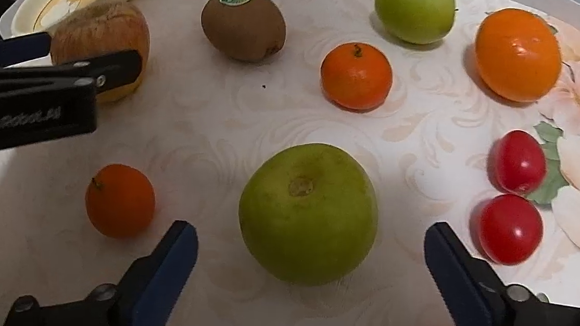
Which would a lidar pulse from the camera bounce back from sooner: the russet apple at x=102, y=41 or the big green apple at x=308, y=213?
The big green apple.

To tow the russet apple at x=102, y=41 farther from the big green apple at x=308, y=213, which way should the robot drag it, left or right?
Left.

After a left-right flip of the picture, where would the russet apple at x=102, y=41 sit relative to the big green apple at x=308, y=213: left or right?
Right.

